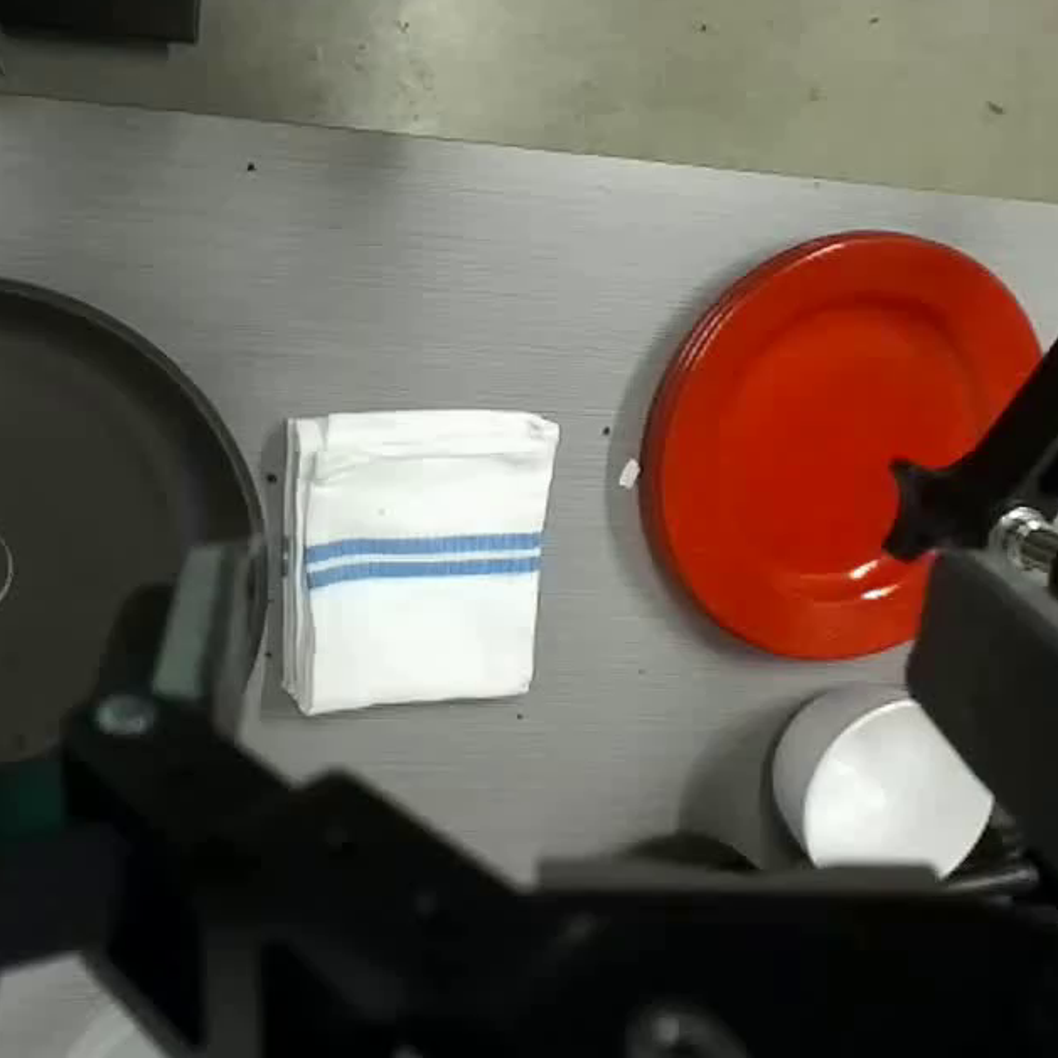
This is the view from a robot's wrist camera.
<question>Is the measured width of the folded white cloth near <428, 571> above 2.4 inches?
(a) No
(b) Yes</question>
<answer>(b)</answer>
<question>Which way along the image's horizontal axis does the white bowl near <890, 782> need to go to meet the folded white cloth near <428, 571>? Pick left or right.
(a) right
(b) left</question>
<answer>(b)</answer>
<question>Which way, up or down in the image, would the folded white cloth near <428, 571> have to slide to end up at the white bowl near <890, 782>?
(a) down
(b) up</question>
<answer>(a)</answer>
